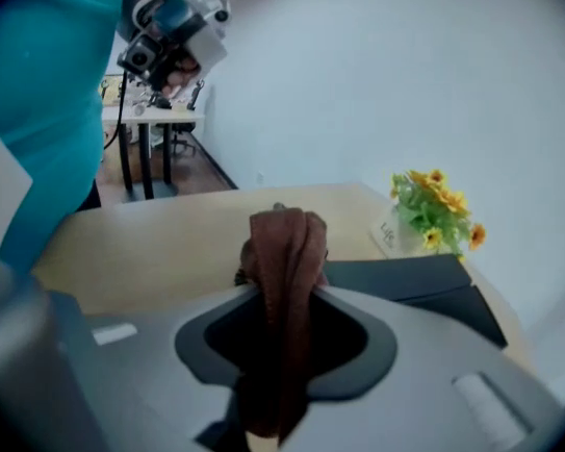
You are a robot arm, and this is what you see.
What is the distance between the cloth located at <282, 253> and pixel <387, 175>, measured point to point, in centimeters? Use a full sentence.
The distance from the cloth located at <282, 253> to pixel <387, 175> is 69.8 centimetres.
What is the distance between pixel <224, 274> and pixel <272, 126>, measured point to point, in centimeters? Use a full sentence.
The distance from pixel <224, 274> to pixel <272, 126> is 123.0 centimetres.
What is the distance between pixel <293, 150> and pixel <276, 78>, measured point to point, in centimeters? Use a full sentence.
The distance from pixel <293, 150> to pixel <276, 78> is 64.4 centimetres.
